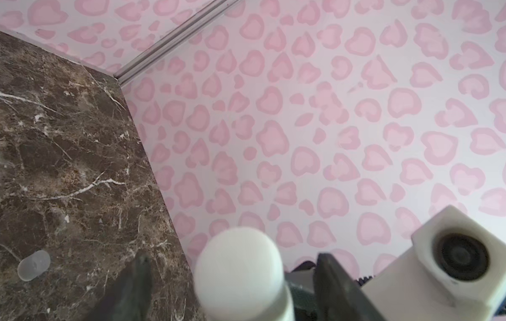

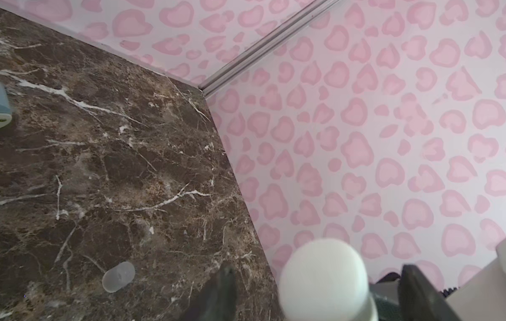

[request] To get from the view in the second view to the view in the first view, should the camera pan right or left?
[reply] right
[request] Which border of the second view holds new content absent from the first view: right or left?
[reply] left
